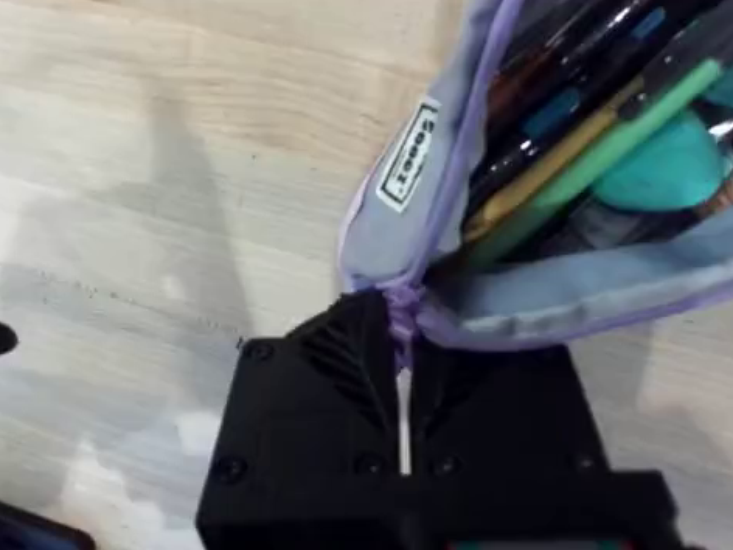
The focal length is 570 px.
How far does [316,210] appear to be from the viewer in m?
0.262

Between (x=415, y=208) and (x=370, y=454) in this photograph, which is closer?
(x=370, y=454)

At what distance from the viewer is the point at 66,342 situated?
12.38 inches

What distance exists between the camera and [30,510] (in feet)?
1.147

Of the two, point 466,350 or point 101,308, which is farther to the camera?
point 101,308

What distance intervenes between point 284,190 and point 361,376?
144mm

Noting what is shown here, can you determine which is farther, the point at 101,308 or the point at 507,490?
the point at 101,308

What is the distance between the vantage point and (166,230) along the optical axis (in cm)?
28.4

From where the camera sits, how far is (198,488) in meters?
0.315

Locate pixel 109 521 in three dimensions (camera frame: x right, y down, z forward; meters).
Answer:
(-0.146, 0.141, 0.336)

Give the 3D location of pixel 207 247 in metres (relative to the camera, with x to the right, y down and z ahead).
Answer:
(-0.077, -0.013, 0.280)

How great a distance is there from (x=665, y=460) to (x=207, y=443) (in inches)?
8.88

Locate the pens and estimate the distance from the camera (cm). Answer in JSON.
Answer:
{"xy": [595, 149], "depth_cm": 19.1}

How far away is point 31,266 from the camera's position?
308 mm

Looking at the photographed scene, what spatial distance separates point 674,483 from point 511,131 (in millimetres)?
177

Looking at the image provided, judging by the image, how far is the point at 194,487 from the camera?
12.42 inches

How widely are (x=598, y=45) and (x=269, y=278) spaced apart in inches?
6.81

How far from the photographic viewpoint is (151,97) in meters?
0.270
